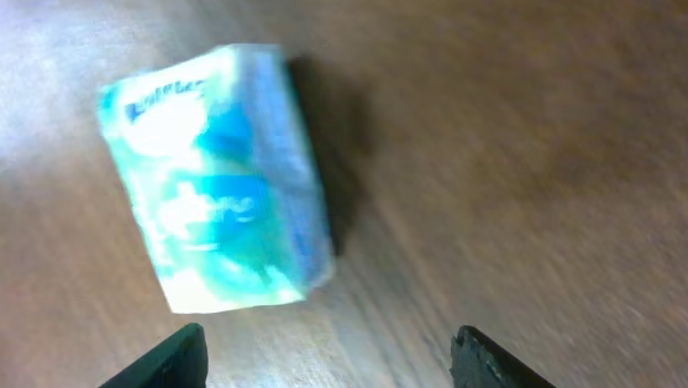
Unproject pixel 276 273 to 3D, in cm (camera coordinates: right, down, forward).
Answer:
(-1.9, 2.3, 11.3)

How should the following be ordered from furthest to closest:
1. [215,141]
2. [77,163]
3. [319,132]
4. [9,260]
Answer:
[9,260] > [77,163] > [319,132] > [215,141]

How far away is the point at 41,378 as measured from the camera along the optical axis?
19.2cm

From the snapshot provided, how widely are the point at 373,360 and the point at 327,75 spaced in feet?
0.325

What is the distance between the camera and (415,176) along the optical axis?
12.6cm

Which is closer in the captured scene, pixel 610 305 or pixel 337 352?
pixel 610 305

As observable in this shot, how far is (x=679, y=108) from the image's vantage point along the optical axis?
10.6 cm

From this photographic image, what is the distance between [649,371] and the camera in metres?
0.120

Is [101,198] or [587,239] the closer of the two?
[587,239]

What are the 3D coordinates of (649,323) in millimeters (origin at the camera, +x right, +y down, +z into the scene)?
(88, 37, 118)

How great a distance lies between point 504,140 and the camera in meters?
0.118

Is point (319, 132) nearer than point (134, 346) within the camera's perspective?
Yes

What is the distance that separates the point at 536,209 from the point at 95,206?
165 millimetres

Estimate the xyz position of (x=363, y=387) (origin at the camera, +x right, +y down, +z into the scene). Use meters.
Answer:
(0.007, 0.071, 0.145)

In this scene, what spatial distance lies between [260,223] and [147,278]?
8.2 cm

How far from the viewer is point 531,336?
0.416 feet

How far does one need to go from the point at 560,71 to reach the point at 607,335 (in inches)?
3.10

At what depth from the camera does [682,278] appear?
113 millimetres

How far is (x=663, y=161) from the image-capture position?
10.9cm

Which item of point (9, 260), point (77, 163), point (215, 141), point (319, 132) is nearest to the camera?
point (215, 141)

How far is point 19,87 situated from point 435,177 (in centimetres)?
17.1

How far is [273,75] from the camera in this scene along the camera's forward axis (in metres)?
0.116

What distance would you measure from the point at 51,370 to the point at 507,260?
0.705ft
